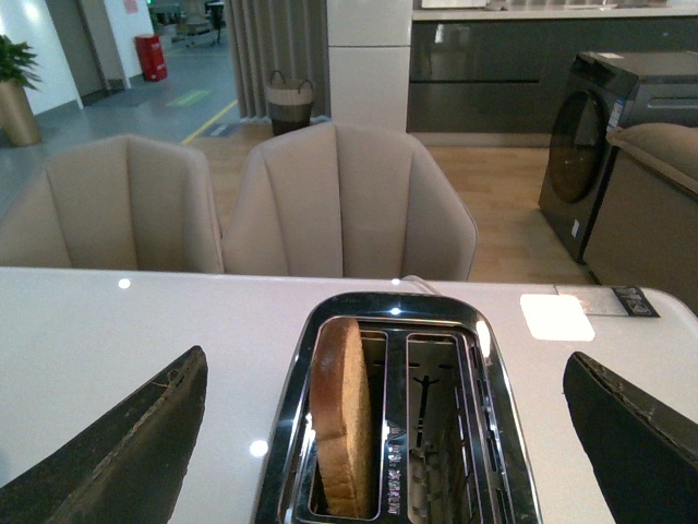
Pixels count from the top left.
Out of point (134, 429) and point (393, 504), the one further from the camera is point (393, 504).
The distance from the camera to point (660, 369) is 0.57 m.
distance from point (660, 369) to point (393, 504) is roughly 0.52 m
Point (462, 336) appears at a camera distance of 0.34 m.
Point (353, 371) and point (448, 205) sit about 0.66 m from each other.
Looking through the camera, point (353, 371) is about 0.27 m away.
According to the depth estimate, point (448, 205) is 0.87 m from the camera.
